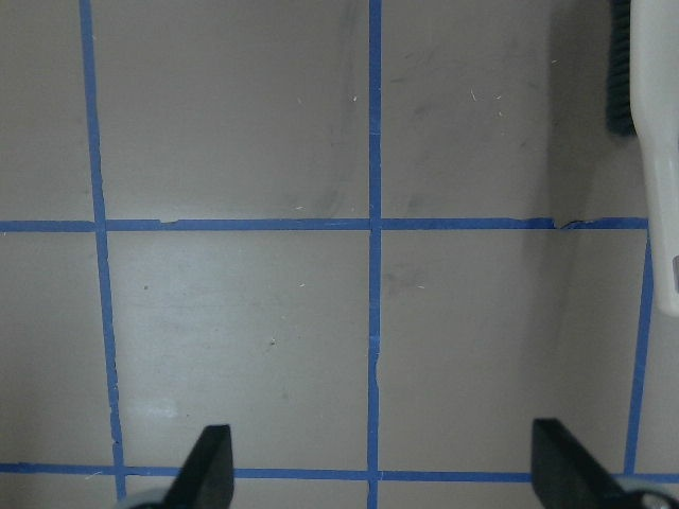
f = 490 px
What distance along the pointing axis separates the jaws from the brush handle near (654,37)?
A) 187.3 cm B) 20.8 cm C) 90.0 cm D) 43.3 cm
B
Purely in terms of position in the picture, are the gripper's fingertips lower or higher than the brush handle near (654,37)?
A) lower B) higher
A
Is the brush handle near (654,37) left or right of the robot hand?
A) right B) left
A
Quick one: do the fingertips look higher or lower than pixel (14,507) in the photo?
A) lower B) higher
B
